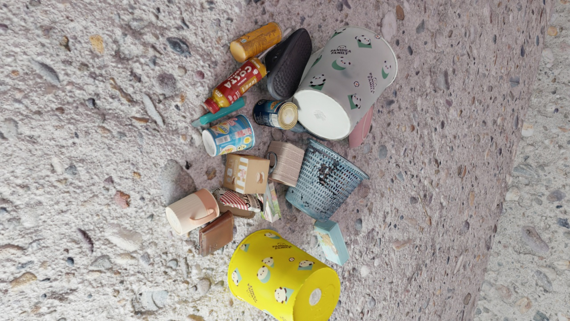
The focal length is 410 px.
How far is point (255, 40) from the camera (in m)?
1.037
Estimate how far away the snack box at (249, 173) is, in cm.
109.9
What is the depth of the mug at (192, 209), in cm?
100.3
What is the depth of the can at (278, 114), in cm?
111.8
